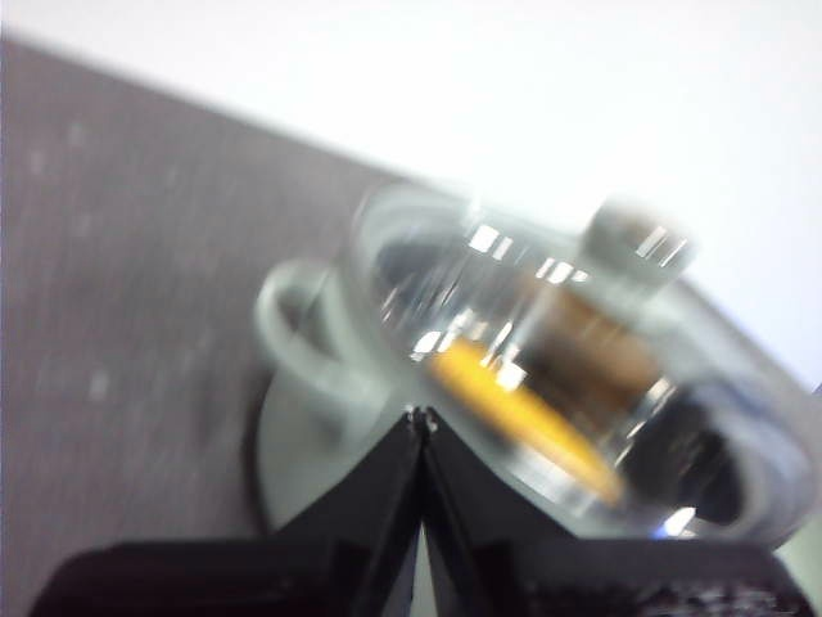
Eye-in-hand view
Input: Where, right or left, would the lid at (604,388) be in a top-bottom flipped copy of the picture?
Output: Right.
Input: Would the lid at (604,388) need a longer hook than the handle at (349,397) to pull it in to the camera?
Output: Yes.
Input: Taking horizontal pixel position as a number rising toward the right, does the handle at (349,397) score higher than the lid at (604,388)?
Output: No.
